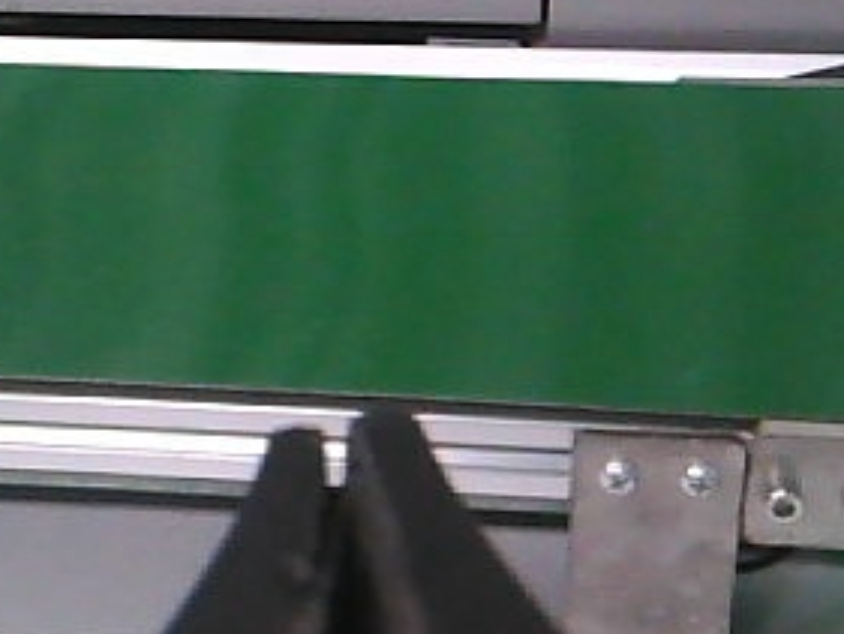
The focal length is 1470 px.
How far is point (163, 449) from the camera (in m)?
0.303
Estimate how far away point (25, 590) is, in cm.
34.5
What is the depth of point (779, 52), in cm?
58.9
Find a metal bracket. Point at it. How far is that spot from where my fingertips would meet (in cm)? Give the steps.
Where the fingertips would meet: at (359, 533), depth ≈ 11.7 cm
Metal bracket: at (656, 497), depth ≈ 28.8 cm
Ahead = object depth - fingertip depth = 28.8 - 11.7 = 17.1 cm
Right of the fingertips ≈ 5.9 cm
Down from the fingertips ≈ 3.9 cm
Total distance = √(ahead² + right² + down²) = √(17.1² + 5.9² + 3.9²) = 18.5 cm
